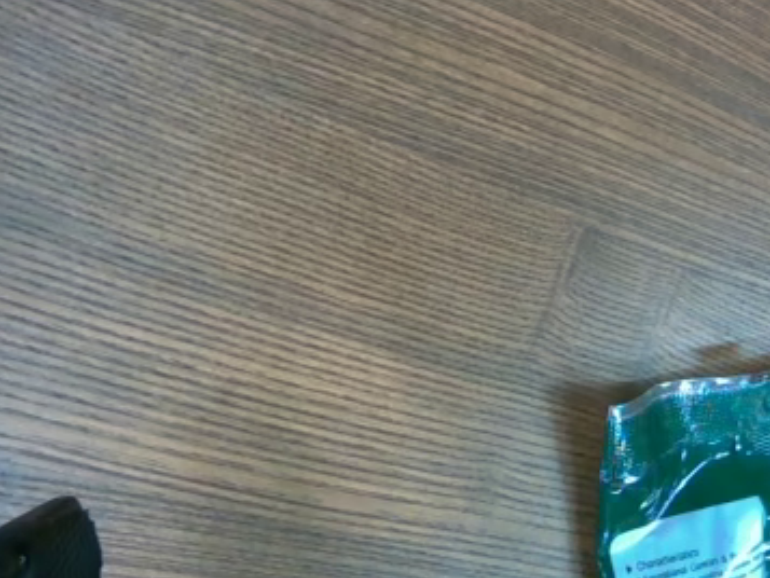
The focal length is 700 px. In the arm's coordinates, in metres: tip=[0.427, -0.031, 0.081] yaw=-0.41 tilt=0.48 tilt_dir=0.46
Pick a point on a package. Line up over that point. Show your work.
Package: at (736, 451)
Where the gripper would land: (348, 383)
Gap right in the picture ≈ 0.117 m
Gap up in the picture ≈ -0.028 m
Picture right, in the arm's axes = (cos(yaw), sin(yaw)) = (cos(-0.41), sin(-0.41)) = (0.917, -0.399)
Picture up, in the arm's axes = (-sin(yaw), cos(yaw)) = (0.399, 0.917)
Move = gap right · picture right + gap up · picture up = 0.117 · (0.917, -0.399) + (-0.028) · (0.399, 0.917) = (0.096, -0.072) m
Target = tip + move = (0.427, -0.031) + (0.096, -0.072) = (0.523, -0.103) m
Length of the move = √(0.096² + (-0.072)²) = 0.120 m
Already lined up (within 0.02 m)? 0.120 ≥ 0.02, so no
